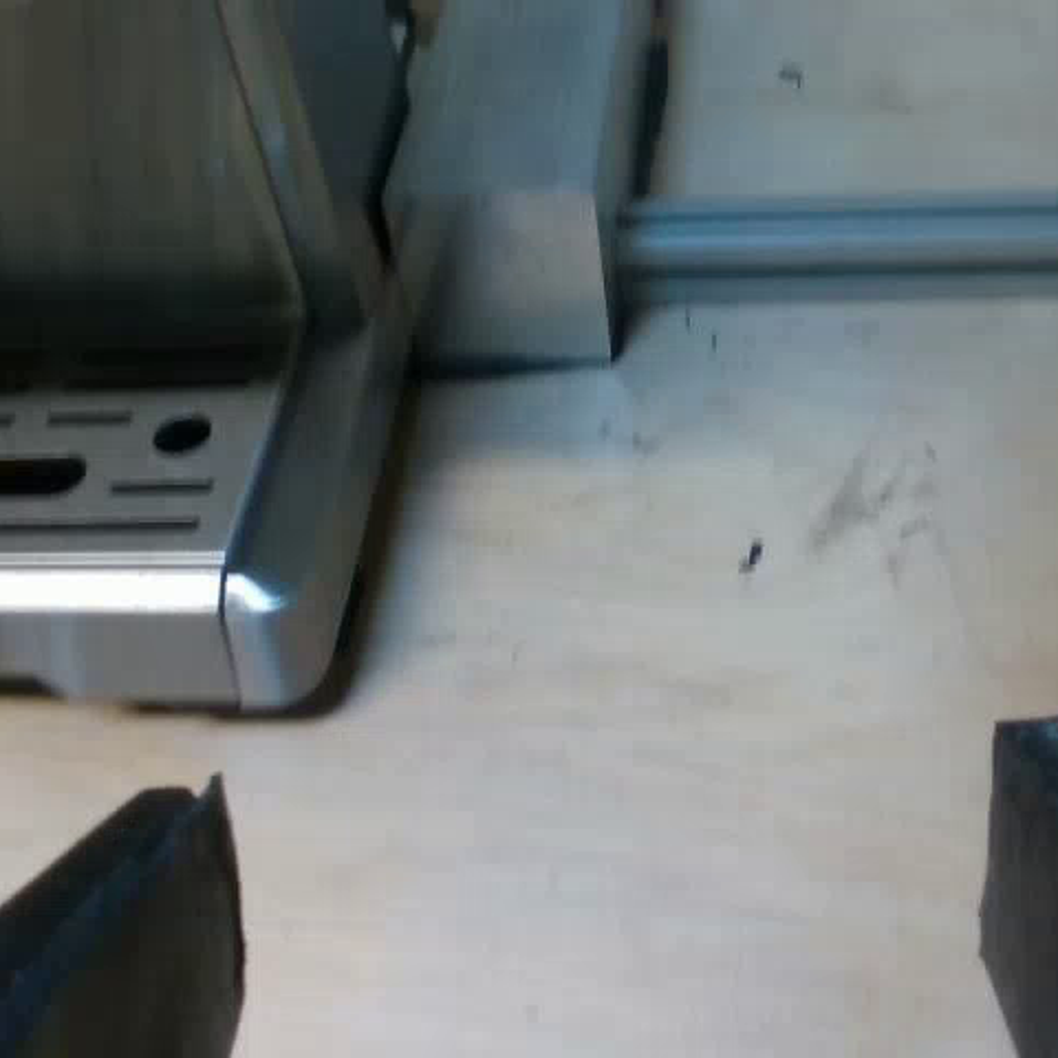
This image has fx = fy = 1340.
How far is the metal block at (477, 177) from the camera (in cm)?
51.5
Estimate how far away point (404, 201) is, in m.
0.478
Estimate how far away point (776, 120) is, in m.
0.613
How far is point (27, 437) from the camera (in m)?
0.450
